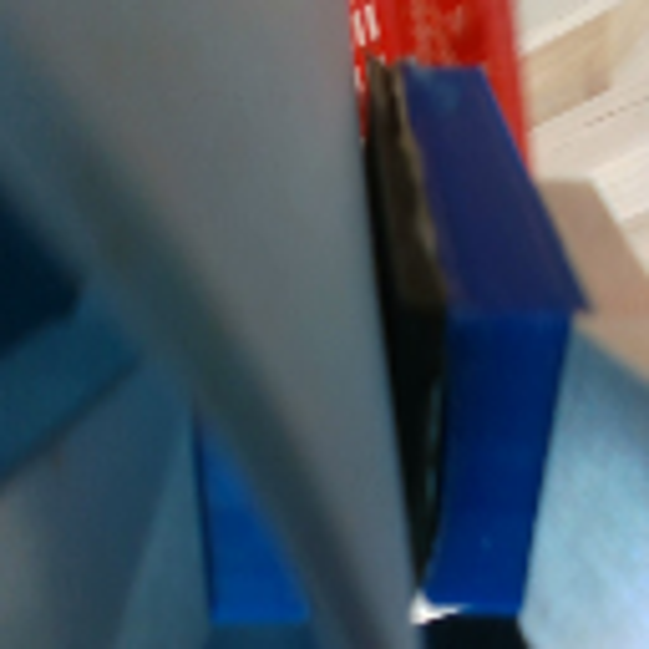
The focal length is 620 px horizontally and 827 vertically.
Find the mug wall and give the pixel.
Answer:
(494, 306)

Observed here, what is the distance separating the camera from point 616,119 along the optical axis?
0.386m

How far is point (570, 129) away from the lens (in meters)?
0.389
